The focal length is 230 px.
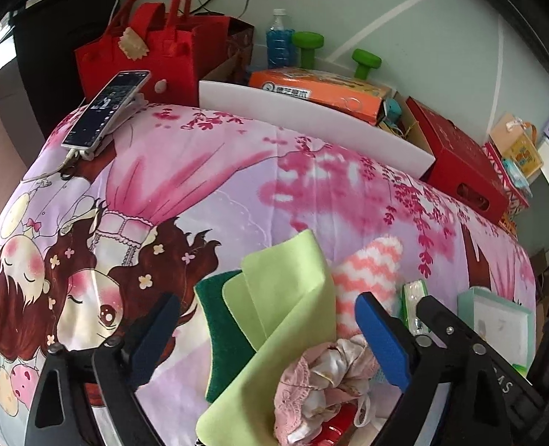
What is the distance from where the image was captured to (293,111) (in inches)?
12.14

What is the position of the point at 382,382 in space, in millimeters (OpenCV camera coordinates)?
(101, 145, 153)

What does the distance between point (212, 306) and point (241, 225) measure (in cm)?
9.0

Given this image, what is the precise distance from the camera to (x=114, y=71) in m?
0.274

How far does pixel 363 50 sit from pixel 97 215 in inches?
24.09

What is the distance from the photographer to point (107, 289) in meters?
0.150

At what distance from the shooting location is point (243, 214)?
0.218 meters

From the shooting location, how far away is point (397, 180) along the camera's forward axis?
0.303m

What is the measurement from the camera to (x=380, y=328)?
0.083m

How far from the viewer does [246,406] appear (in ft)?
0.317

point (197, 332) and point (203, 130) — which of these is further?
point (203, 130)

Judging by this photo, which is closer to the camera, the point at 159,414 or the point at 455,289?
the point at 159,414

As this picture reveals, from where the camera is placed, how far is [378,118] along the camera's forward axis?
0.956 feet

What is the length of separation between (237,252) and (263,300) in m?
0.063

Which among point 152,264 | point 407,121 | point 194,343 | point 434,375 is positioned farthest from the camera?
point 407,121

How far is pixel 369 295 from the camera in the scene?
105 millimetres

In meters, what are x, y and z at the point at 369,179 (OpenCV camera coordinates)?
(0.130, -0.060, 0.288)

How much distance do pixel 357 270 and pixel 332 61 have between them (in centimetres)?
56.5

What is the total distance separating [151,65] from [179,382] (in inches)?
17.43

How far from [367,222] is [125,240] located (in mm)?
253

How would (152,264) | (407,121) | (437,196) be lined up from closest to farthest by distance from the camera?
(152,264)
(437,196)
(407,121)

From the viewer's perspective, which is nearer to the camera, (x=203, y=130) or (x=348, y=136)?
(x=203, y=130)

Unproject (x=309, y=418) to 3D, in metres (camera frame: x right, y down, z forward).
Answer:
(0.022, 0.112, 0.093)
